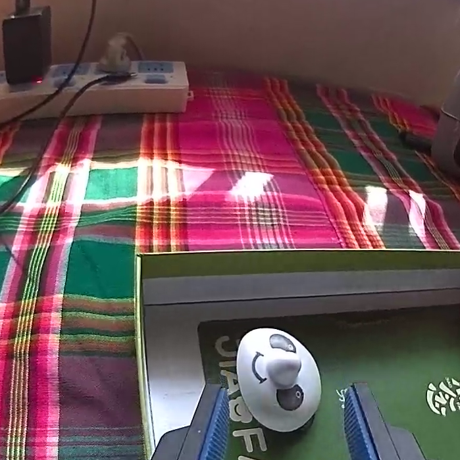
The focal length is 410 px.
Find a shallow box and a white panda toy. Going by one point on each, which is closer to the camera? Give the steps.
Shallow box: at (324, 262), depth ≈ 19.8 cm
White panda toy: at (278, 387), depth ≈ 15.6 cm
Comparison: 15.6 < 19.8
Answer: white panda toy
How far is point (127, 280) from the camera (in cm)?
19.5
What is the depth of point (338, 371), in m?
0.192
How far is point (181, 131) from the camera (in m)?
0.305
